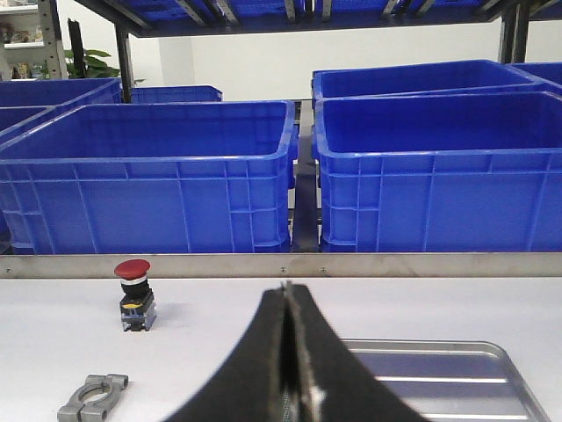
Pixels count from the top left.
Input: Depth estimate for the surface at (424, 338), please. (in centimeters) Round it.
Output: The depth is 46 centimeters.
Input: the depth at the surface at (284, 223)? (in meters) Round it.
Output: Maybe 0.61 meters.
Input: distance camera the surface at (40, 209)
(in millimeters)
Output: Its depth is about 602 millimeters.
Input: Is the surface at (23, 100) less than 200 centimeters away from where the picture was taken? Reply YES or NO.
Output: YES
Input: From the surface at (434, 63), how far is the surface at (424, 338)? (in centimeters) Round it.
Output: 81 centimeters or so.
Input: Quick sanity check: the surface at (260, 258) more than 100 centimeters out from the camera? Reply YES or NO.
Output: NO
